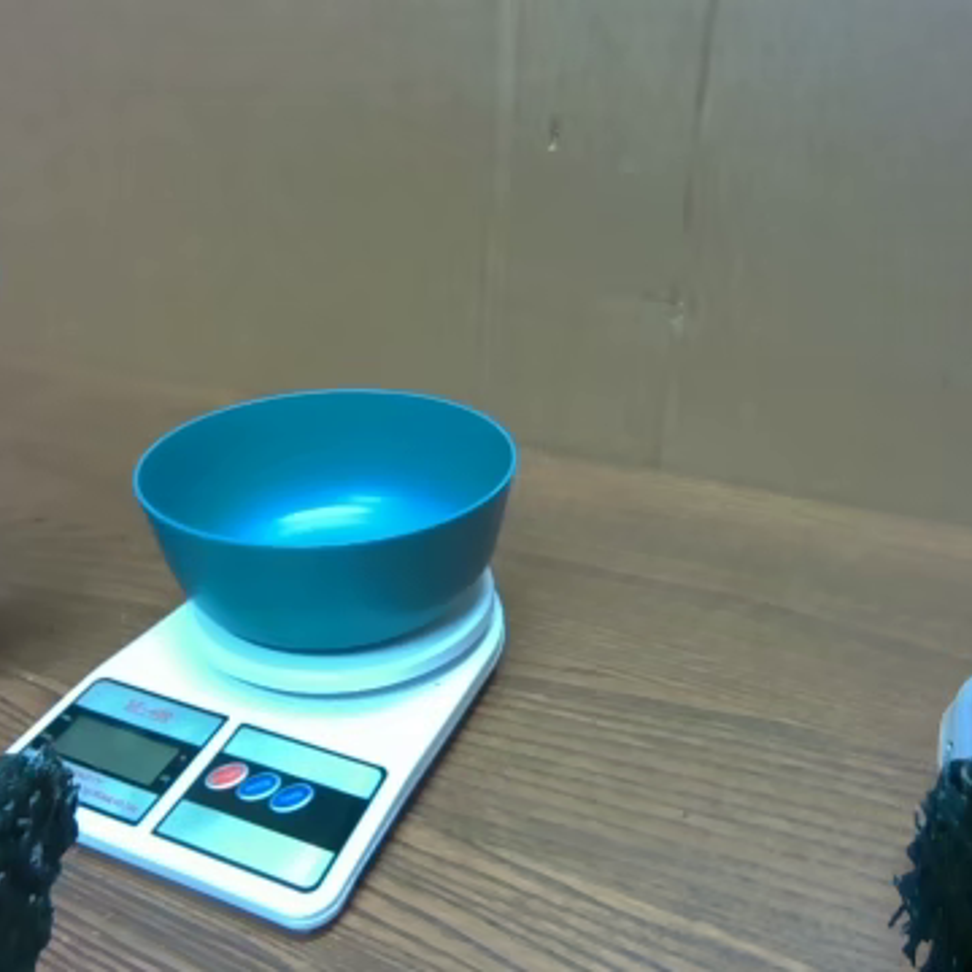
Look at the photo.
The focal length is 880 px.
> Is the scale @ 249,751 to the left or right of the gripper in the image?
left
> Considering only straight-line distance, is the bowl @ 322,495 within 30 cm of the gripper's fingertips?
No
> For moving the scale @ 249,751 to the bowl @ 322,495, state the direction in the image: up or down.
up
